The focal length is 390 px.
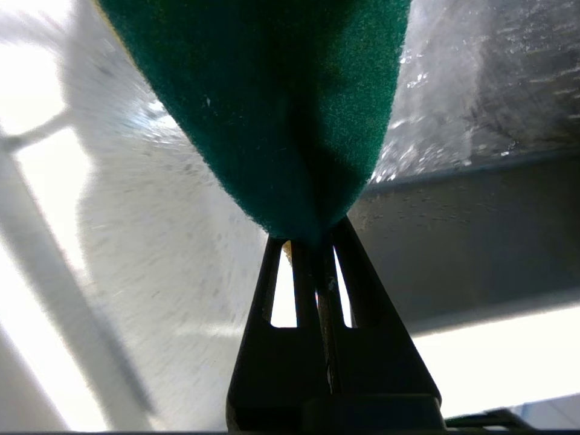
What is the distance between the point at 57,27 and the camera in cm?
17.1

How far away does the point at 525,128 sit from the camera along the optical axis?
0.461m

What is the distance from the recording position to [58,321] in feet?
0.648

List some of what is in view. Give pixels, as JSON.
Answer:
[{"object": "sponge", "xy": [264, 103]}]

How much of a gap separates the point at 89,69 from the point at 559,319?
0.356m

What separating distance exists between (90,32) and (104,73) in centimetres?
1.7

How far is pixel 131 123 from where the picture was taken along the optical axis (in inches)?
7.69

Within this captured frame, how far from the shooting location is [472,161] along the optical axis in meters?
0.458

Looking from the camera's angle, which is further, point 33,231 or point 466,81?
point 466,81

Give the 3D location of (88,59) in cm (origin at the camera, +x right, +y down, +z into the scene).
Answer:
(-9.3, -7.3, 17.9)

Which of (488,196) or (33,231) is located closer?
(33,231)

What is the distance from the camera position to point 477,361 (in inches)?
11.88

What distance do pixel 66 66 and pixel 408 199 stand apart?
13.23 inches

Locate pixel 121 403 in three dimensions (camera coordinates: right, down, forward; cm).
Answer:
(-10.8, 11.9, 24.6)

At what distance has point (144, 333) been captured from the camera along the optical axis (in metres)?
0.262

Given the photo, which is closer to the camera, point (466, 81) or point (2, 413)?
point (2, 413)

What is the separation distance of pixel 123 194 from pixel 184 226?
0.038 metres

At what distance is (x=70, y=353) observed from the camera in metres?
0.204
